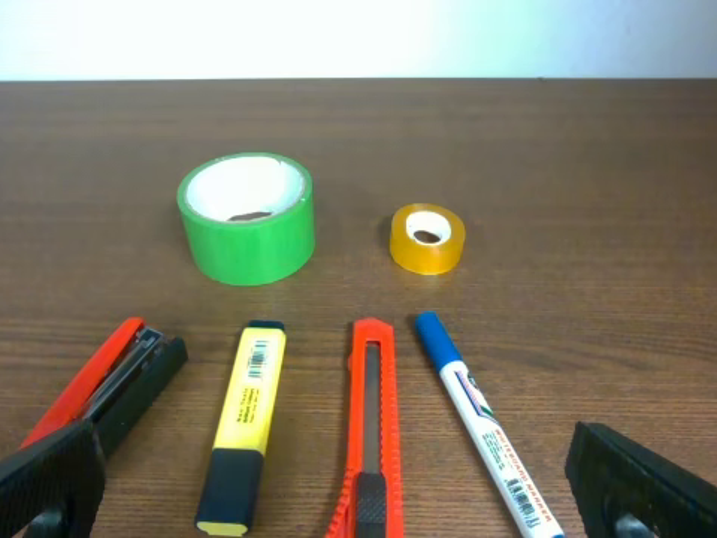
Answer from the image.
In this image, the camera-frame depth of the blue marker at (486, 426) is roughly 0.239 meters.
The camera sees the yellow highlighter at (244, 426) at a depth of 0.234 meters.
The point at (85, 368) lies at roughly 0.251 meters from the camera.
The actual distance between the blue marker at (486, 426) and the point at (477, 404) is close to 0.012 meters.
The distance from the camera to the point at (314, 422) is 0.252 meters.
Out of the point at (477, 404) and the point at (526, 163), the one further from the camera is the point at (526, 163).
